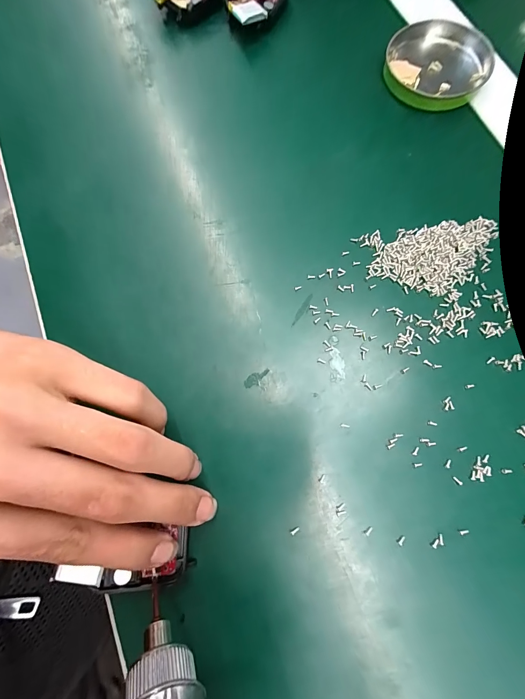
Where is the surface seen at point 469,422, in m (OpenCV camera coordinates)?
(0.103, 0.036, 0.156)

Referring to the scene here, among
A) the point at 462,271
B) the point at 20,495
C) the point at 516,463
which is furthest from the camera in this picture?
the point at 462,271

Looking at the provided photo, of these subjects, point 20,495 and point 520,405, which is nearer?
point 20,495

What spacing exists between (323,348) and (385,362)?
0.03 meters

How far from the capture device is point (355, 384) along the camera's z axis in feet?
0.53

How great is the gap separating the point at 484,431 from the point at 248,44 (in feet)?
0.97

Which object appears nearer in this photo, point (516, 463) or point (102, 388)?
point (102, 388)

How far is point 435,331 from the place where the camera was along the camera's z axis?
6.57 inches

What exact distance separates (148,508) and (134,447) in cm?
2.6

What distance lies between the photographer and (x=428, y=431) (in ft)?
0.51

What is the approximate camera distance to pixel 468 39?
206 mm

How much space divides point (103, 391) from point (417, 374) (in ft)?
0.48

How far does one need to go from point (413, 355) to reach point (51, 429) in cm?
16.3

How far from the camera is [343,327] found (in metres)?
0.17

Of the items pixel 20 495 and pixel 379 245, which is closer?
pixel 20 495

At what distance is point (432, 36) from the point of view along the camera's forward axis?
0.21 m

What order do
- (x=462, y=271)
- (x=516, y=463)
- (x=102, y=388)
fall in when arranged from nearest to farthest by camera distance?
(x=102, y=388) < (x=516, y=463) < (x=462, y=271)

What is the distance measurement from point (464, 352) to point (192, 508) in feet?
0.51

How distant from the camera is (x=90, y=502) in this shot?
0.11 meters

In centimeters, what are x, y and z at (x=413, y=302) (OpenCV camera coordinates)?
(8.3, -2.6, 17.1)

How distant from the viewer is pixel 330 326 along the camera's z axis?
170mm

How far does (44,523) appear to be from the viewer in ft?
0.36

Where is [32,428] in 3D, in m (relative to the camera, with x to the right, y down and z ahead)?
(-0.077, 0.026, 0.105)
